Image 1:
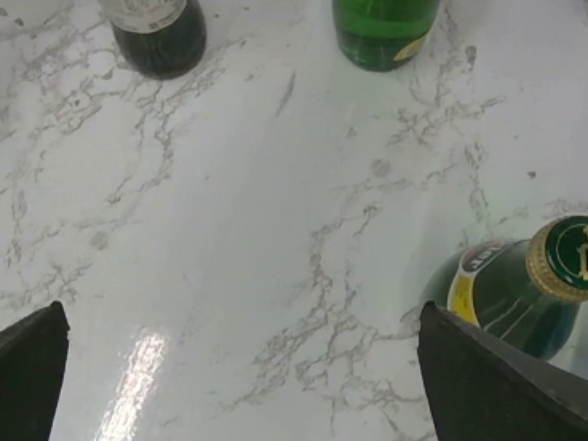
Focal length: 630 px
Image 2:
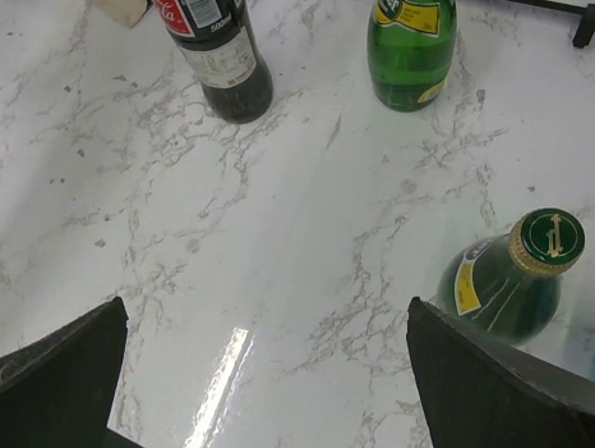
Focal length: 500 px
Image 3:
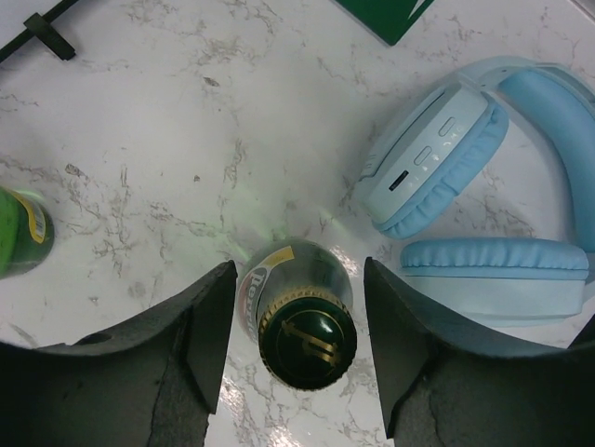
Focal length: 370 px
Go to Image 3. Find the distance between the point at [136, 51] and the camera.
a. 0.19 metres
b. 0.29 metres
b. 0.29 metres
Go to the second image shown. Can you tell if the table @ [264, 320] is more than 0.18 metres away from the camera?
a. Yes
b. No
a. Yes
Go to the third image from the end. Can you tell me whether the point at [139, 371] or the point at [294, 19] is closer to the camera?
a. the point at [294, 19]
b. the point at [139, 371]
b. the point at [139, 371]
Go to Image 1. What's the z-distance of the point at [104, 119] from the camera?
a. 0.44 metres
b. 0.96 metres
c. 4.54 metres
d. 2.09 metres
a. 0.44 metres
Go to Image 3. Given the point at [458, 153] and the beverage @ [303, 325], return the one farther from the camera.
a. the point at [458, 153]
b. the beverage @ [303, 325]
a. the point at [458, 153]
